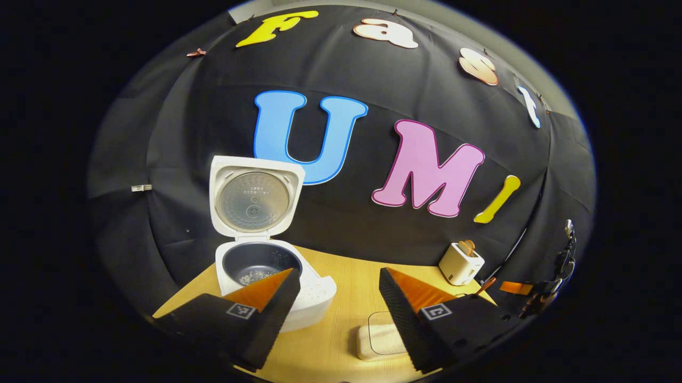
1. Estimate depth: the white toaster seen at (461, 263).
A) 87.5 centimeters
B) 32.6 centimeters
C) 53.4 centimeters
C) 53.4 centimeters
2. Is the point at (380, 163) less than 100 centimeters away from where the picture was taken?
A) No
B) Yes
B) Yes
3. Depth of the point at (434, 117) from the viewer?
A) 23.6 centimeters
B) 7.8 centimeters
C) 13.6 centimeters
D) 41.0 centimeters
D) 41.0 centimeters
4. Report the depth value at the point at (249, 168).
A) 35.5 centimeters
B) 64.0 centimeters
A) 35.5 centimeters
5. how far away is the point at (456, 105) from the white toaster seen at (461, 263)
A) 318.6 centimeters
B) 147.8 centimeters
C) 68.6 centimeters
C) 68.6 centimeters
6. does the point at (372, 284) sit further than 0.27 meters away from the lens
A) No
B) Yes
B) Yes
